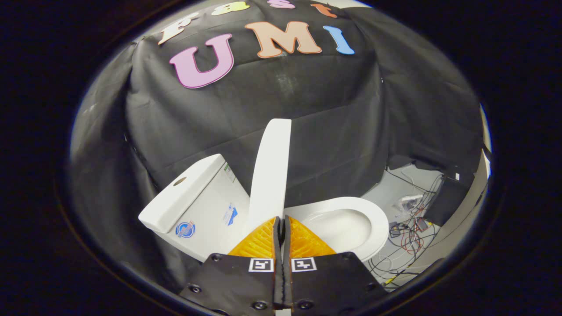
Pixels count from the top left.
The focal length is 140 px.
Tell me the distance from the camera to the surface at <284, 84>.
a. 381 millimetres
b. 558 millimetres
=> b. 558 millimetres
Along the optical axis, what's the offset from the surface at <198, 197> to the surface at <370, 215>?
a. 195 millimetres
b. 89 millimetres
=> b. 89 millimetres
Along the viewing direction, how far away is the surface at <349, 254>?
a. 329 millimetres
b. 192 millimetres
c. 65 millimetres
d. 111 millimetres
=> c. 65 millimetres
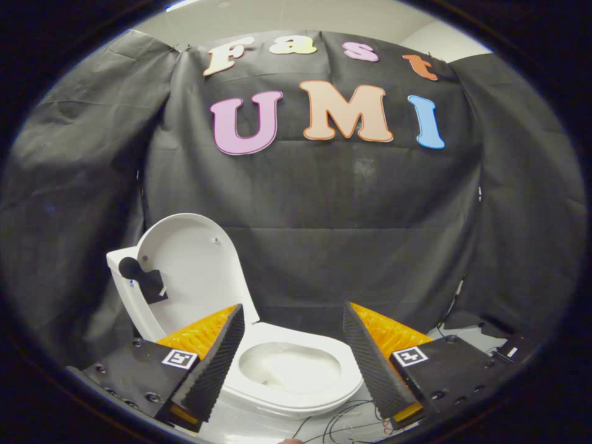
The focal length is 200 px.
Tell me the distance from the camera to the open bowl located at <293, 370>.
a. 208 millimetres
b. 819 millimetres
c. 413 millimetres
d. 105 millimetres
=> c. 413 millimetres
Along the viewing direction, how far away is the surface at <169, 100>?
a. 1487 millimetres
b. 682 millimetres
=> b. 682 millimetres
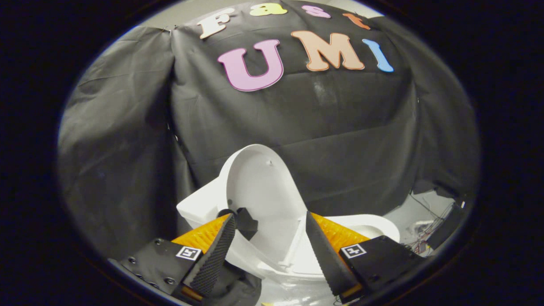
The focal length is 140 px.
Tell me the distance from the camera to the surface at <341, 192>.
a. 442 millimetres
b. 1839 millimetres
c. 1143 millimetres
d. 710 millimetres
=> d. 710 millimetres
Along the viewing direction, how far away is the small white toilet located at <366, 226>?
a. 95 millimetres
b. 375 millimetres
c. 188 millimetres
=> b. 375 millimetres
